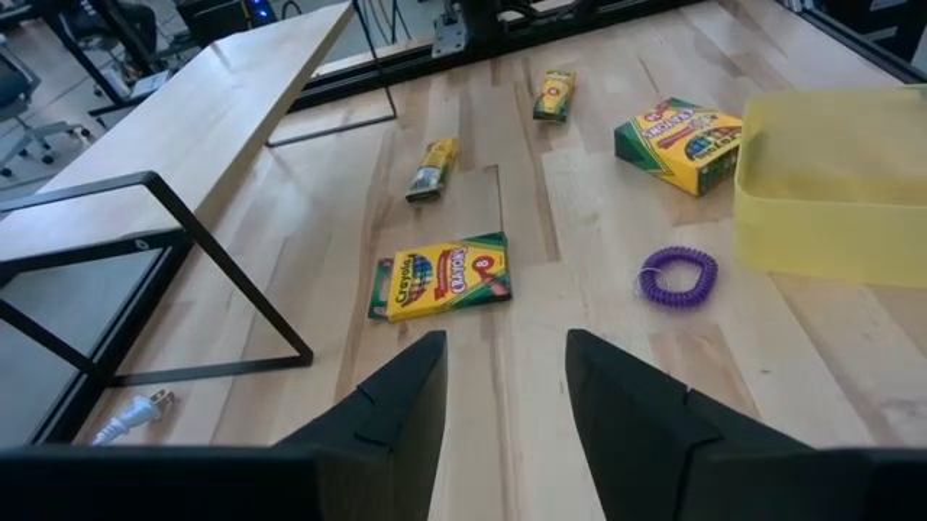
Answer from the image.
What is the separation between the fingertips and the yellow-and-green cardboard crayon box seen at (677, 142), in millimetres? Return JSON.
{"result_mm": 350}
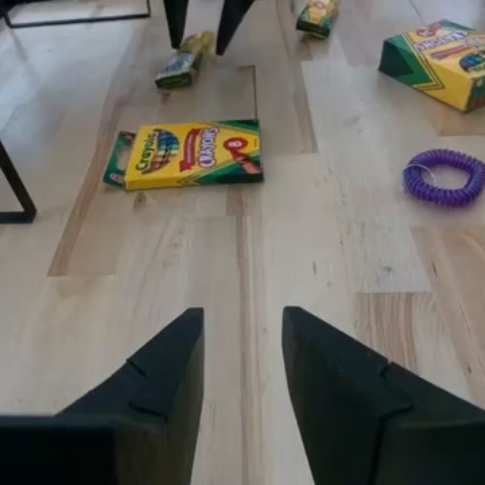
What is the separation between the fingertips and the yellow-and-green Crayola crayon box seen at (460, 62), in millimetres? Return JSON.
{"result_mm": 337}
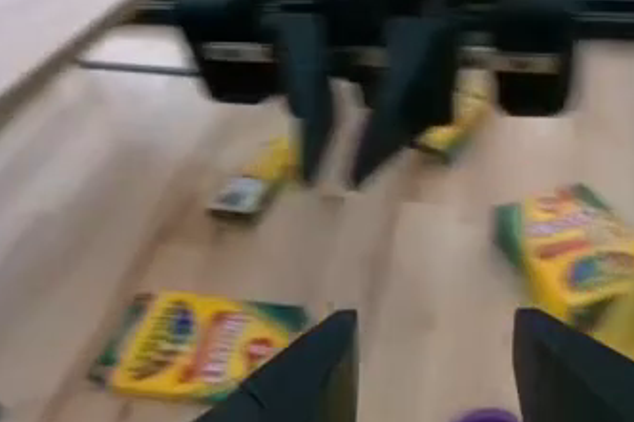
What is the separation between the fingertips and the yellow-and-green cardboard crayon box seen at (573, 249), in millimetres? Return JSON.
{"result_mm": 301}
